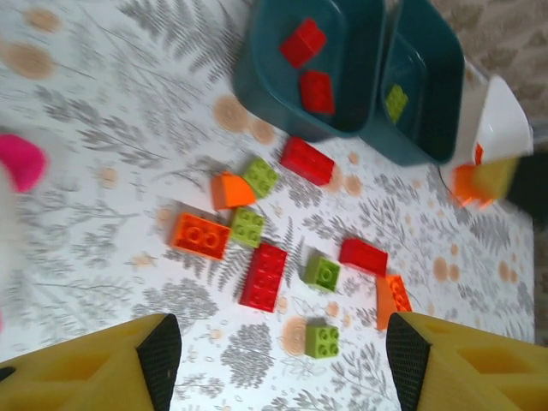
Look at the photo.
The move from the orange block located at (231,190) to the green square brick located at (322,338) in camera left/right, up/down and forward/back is 3.6 inches right, 6.1 inches down and 1.8 inches forward.
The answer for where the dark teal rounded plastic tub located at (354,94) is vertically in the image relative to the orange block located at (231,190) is up.
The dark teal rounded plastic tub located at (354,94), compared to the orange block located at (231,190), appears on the right side in the image.
